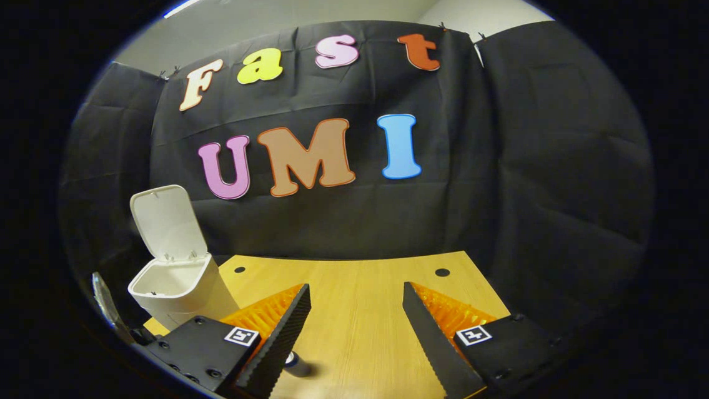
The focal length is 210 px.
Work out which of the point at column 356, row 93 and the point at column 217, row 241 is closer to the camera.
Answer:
The point at column 356, row 93.
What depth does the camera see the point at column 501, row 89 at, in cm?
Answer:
66.6 centimetres.
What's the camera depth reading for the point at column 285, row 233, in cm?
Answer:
87.8 centimetres.
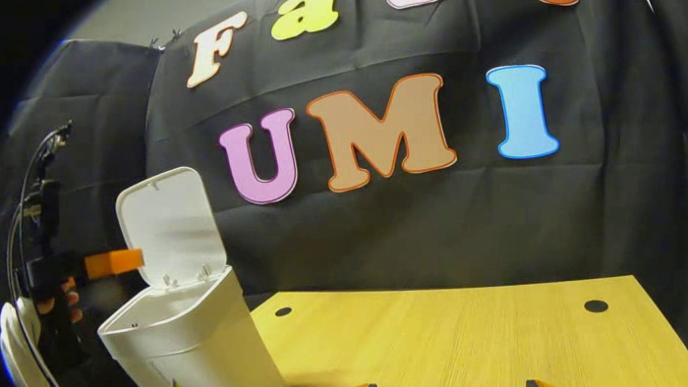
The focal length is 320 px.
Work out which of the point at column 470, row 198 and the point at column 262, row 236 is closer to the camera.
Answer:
The point at column 470, row 198.
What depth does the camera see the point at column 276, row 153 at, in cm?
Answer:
99.9 centimetres.
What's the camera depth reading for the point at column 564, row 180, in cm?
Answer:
70.5 centimetres.
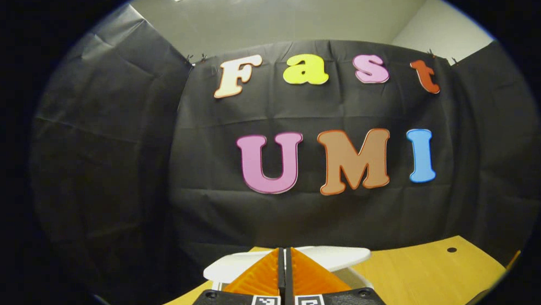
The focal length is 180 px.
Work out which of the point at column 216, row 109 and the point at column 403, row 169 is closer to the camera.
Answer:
The point at column 403, row 169.
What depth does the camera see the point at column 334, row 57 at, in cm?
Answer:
72.8 centimetres.
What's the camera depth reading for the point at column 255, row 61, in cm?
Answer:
84.1 centimetres.
